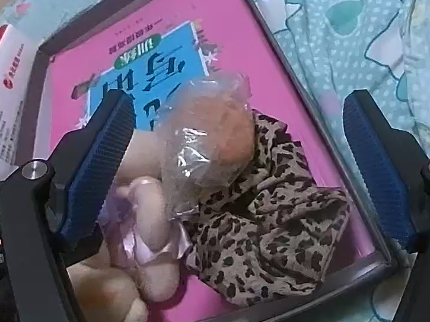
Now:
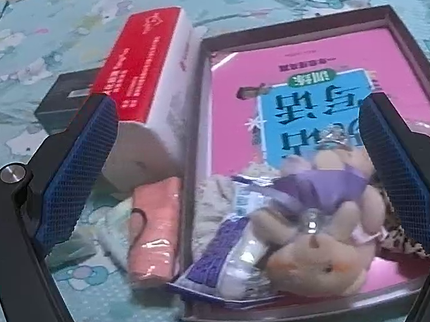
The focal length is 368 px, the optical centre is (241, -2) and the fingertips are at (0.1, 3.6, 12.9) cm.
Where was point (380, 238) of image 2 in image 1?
[174, 253]
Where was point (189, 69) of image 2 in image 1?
[20, 84]
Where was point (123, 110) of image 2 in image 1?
out of view
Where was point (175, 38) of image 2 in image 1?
out of view
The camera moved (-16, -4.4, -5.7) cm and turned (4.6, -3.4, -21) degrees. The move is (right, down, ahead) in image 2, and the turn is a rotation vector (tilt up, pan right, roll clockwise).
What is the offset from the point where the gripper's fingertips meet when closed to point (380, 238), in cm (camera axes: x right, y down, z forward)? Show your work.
Match in image 1: (174, 253)
Lens distortion: too large to triangulate
Depth: about 19.5 cm
Right of the camera: about 9.3 cm
Down from the camera: about 16.1 cm
Offset = (right, down, depth) - fingertips = (9.3, 16.1, 19.5) - (0.1, 3.6, 12.9) = (9.2, 12.5, 6.6) cm
If I closed now, would that point be between the fingertips? no
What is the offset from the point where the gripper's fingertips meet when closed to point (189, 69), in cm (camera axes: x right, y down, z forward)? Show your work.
Match in image 1: (20, 84)
Lens distortion: too large to triangulate
Depth: about 36.1 cm
Right of the camera: about -5.3 cm
Down from the camera: about 7.1 cm
Offset = (right, down, depth) - fingertips = (-5.3, 7.1, 36.1) - (0.1, 3.6, 12.9) = (-5.4, 3.5, 23.2) cm
If I closed now, would that point be between the fingertips? no
